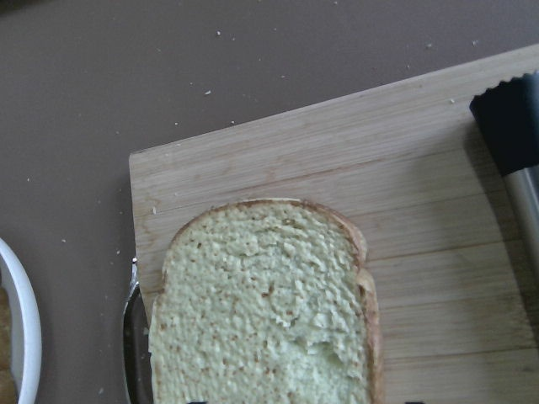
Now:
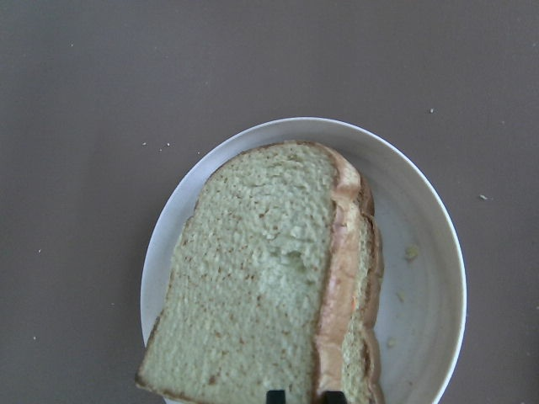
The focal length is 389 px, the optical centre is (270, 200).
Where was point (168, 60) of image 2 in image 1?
out of view
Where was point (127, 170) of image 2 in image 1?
out of view
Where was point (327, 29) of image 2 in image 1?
out of view
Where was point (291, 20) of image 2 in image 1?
out of view
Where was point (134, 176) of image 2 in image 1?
out of view
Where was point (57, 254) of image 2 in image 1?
out of view
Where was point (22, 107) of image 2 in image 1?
out of view
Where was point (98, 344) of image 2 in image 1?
out of view
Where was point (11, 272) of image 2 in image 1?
out of view
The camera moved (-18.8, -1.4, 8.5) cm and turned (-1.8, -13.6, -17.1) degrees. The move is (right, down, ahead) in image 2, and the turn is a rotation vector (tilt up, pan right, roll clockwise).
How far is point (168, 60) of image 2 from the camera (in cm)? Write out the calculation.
Same point in image 1: out of view, so can't triangulate
Depth by eye ≈ 35.2 cm
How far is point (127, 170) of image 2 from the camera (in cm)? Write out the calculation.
Same point in image 1: out of view, so can't triangulate
Depth by eye ≈ 34.4 cm
